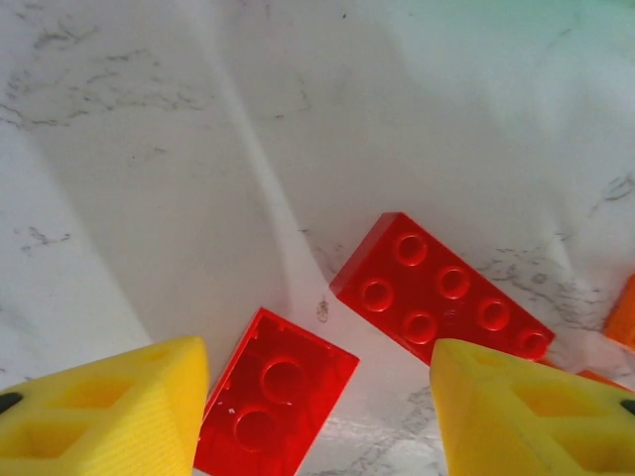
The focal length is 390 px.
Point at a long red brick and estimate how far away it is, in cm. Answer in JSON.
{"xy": [442, 294], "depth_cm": 11.2}
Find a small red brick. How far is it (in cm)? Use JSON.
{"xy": [273, 402], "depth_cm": 10.8}
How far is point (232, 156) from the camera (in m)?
0.125
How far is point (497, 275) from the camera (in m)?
0.136
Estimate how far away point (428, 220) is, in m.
0.133
